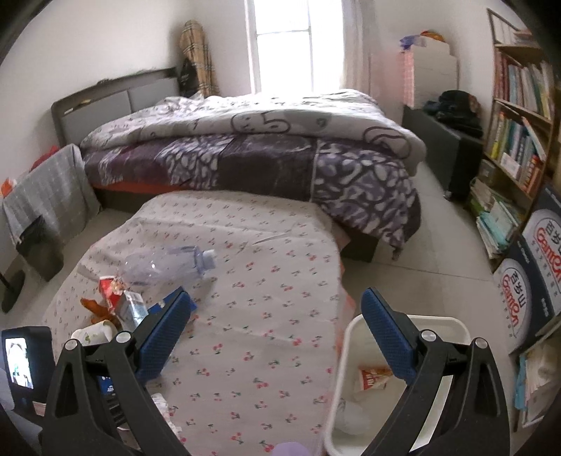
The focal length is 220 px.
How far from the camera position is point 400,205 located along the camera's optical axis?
461 mm

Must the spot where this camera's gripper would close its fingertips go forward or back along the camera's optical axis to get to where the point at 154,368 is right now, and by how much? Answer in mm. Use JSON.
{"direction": "back", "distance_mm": 66}

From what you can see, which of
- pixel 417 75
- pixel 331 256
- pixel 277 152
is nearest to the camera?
pixel 331 256

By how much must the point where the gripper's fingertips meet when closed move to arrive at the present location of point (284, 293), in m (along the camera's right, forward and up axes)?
(0.012, 0.189, -0.056)

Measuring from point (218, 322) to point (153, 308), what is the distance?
106mm

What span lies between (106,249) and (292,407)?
509 millimetres

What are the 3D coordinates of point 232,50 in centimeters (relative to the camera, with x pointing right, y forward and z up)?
(-53.3, 190.1, 222.9)

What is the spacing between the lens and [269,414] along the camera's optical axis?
18.6cm

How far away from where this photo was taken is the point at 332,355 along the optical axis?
0.235m

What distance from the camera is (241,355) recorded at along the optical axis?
0.249 meters

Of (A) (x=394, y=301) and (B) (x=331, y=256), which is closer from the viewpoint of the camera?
(B) (x=331, y=256)

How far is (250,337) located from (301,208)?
0.306 metres

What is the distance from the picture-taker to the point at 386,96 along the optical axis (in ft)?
5.703

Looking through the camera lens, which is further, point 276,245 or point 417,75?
point 417,75

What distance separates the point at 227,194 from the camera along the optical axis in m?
0.545

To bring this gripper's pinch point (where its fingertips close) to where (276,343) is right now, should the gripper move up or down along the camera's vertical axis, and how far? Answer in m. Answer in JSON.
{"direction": "down", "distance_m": 0.110}

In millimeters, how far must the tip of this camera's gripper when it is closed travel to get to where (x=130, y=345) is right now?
90

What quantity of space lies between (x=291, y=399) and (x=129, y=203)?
3.780 ft

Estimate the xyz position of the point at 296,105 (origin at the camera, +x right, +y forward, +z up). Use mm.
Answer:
(104, 978, 661)

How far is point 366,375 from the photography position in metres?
0.372

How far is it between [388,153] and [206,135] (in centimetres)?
62.2

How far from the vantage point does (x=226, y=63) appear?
2034 millimetres

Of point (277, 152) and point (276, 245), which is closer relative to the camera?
point (276, 245)

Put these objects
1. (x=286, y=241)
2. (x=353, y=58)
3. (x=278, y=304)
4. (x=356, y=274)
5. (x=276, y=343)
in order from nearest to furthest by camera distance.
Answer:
(x=276, y=343) → (x=278, y=304) → (x=286, y=241) → (x=356, y=274) → (x=353, y=58)

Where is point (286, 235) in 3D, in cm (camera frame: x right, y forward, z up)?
(2.0, 41.1, -0.5)

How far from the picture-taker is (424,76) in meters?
1.125

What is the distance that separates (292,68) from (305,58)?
0.655 ft
